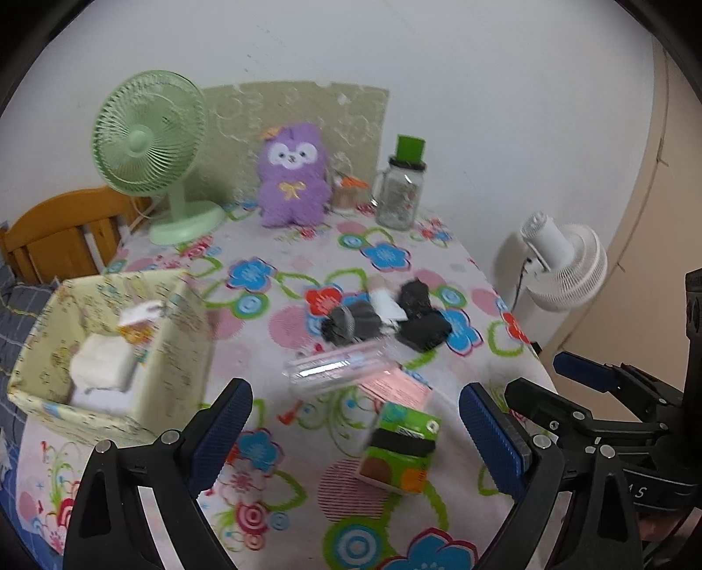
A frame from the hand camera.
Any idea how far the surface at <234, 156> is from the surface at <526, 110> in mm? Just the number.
732

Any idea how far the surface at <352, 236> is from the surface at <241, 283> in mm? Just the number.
220

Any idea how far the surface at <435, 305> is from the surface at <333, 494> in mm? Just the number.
269

